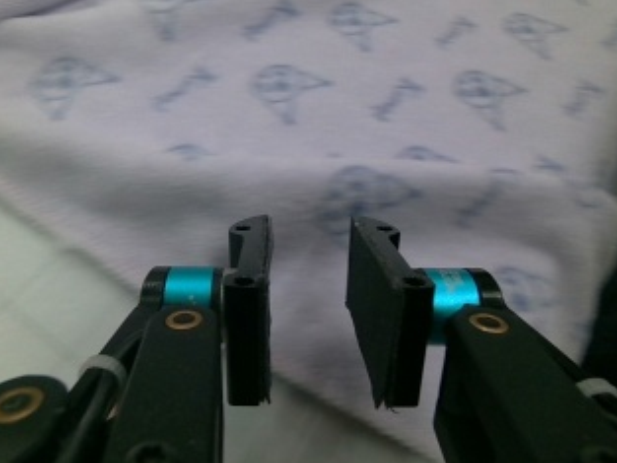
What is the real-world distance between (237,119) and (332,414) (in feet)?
0.338

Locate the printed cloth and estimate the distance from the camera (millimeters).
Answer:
[324,144], 153 millimeters

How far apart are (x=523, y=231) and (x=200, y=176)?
103 millimetres

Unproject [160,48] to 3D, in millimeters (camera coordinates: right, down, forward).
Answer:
(-59, -73, 165)

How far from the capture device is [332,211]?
12.8 centimetres

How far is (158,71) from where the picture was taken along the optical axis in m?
0.159

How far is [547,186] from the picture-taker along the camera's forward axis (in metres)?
0.149

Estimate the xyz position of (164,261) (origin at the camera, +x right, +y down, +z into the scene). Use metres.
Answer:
(-0.042, 0.009, 0.121)

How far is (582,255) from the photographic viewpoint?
0.442ft

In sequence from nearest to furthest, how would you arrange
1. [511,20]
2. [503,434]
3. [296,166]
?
[503,434] → [296,166] → [511,20]

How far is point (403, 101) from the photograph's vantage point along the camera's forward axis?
169mm

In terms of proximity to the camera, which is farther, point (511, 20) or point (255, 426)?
point (511, 20)

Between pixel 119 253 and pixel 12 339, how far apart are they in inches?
1.39

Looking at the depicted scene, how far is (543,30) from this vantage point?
0.207 meters

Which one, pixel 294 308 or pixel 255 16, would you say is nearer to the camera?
pixel 294 308

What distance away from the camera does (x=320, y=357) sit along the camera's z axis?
0.349 ft

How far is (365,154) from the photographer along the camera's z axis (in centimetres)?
14.6

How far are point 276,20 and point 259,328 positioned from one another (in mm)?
154
